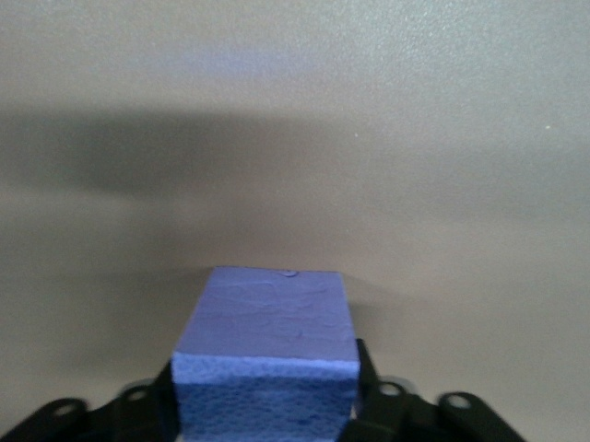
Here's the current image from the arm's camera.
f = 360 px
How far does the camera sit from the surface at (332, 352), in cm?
11.3 cm

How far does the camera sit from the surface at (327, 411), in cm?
11.5 cm

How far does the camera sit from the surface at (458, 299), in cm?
16.7 cm

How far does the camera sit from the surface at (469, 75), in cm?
13.2 cm

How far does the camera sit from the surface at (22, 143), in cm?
14.1 cm

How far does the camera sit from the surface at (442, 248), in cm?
15.8 cm

